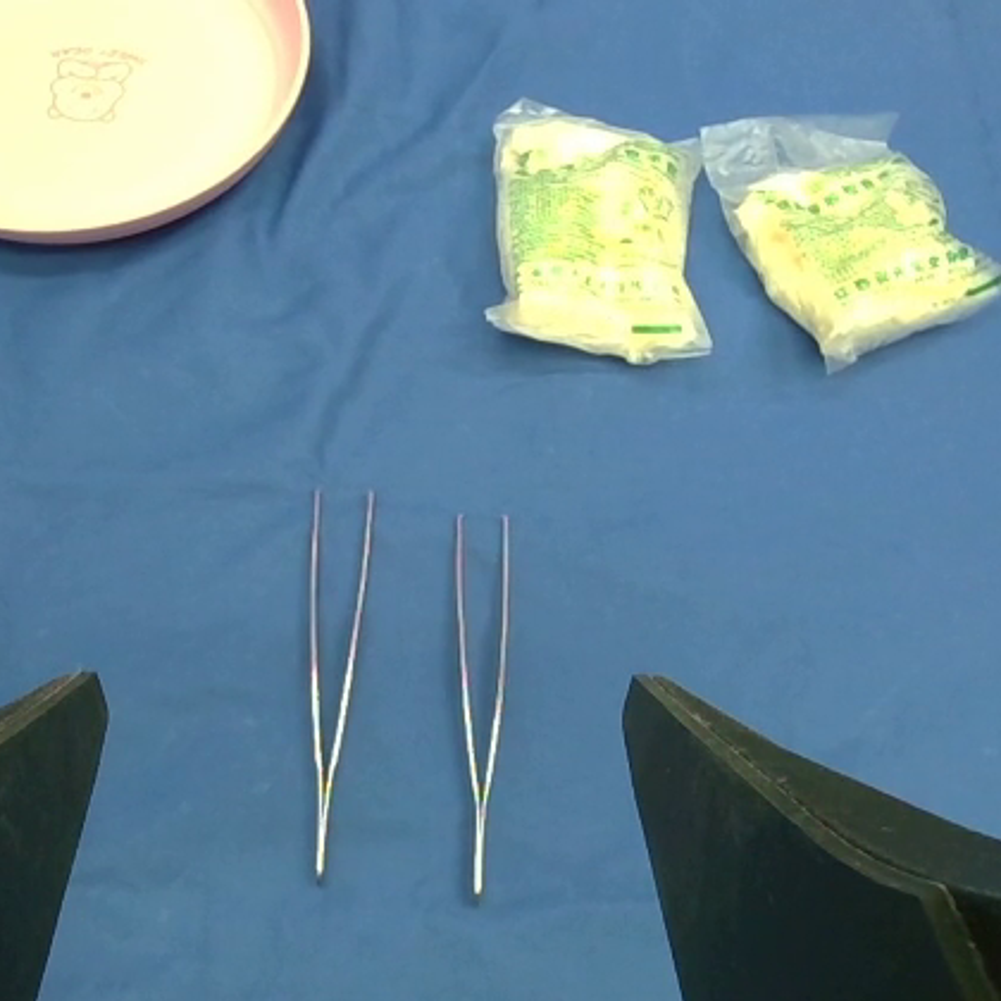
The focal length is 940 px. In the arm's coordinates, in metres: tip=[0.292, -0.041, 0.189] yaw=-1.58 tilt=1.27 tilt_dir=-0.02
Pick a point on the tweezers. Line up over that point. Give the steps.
Tweezers: at (325, 761)
Where the gripper would land: (371, 840)
Offset right in the image: about -0.016 m
Offset up in the image: about 0.026 m
Image right, in the arm's axes = (cos(yaw), sin(yaw)) = (cos(-1.58), sin(-1.58)) = (-0.009, -1.000)
Image up, in the arm's axes = (-sin(yaw), cos(yaw)) = (1.000, -0.009)
Move = offset right * image right + offset up * image up = -0.016 * (-0.009, -1.000) + 0.026 * (1.000, -0.009) = (0.026, 0.016) m
New position = tip + move = (0.292, -0.041) + (0.026, 0.016) = (0.318, -0.025) m
Distance to move = sqrt(0.026^2 + 0.016^2) = 0.031 m
Lined up before moving (within 0.02 m)? 0.031 >= 0.02, so no
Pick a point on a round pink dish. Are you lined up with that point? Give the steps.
Round pink dish: at (27, 120)
Where the gripper would land: (371, 840)
Offset right in the image: about -0.157 m
Offset up in the image: about 0.313 m
Image right, in the arm's axes = (cos(yaw), sin(yaw)) = (cos(-1.58), sin(-1.58)) = (-0.009, -1.000)
Image up, in the arm's axes = (-sin(yaw), cos(yaw)) = (1.000, -0.009)
Move = offset right * image right + offset up * image up = -0.157 * (-0.009, -1.000) + 0.313 * (1.000, -0.009) = (0.314, 0.154) m
New position = tip + move = (0.292, -0.041) + (0.314, 0.154) = (0.606, 0.113) m
Distance to move = sqrt(0.314^2 + 0.154^2) = 0.350 m
Lined up (within 0.02 m)? 0.350 >= 0.02, so no
